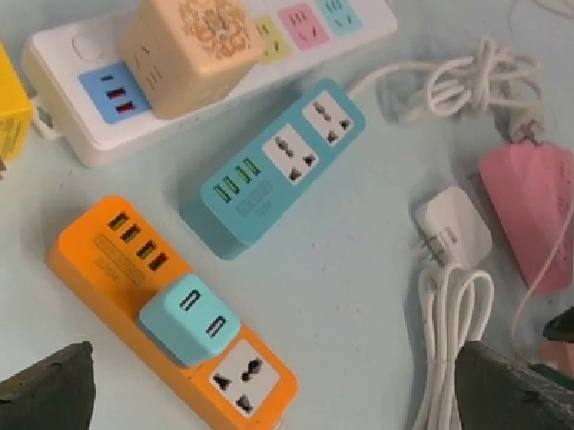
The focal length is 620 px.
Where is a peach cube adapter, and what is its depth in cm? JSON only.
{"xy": [201, 36], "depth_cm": 32.9}
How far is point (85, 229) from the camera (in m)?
0.327
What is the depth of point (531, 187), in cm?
52.3
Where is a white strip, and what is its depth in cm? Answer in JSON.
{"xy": [57, 72], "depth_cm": 34.5}
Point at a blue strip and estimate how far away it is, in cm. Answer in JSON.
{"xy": [276, 165], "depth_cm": 40.6}
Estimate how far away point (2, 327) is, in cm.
32.2
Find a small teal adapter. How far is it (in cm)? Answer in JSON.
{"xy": [191, 319], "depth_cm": 29.4}
